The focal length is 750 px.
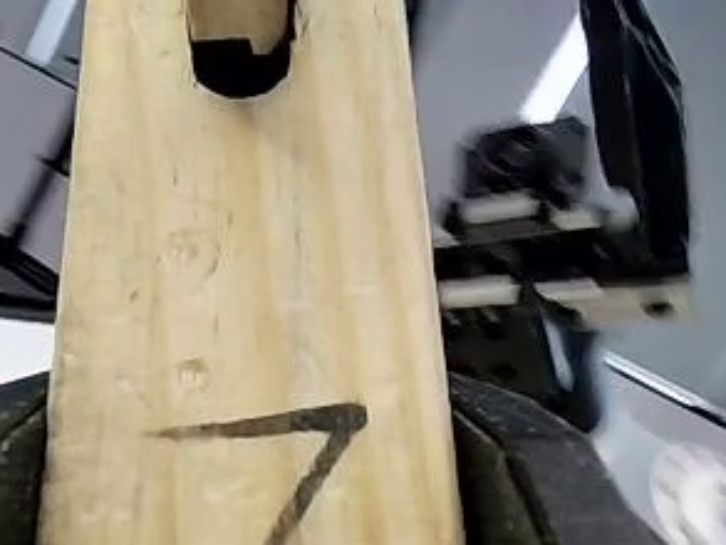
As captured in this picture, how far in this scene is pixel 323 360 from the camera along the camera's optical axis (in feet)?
0.267

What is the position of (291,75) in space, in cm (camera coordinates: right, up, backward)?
(-0.9, 2.5, -9.6)

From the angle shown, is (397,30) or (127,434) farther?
(397,30)

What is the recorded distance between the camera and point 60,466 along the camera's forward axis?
7.4cm

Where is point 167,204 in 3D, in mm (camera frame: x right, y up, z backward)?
(-23, 8, -88)

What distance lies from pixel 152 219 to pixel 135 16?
0.030 metres

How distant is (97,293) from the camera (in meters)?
0.083

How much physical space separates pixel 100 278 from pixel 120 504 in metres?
0.026

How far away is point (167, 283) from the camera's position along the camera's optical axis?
84 millimetres

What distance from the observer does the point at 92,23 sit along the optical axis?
3.88 inches

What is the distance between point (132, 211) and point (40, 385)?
23 millimetres

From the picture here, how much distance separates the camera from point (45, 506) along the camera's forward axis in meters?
0.073

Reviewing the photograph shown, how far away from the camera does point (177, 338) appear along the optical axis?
81 mm

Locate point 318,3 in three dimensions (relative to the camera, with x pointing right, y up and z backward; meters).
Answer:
(-0.006, 0.035, -0.101)

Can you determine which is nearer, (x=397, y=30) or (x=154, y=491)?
(x=154, y=491)

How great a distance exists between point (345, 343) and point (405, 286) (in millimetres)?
11

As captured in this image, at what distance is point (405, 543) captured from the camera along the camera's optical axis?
7.3 centimetres

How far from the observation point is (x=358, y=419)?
7.9 centimetres

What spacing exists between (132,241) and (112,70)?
2.4 cm

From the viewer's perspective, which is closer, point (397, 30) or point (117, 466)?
point (117, 466)

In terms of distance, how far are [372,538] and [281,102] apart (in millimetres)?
53
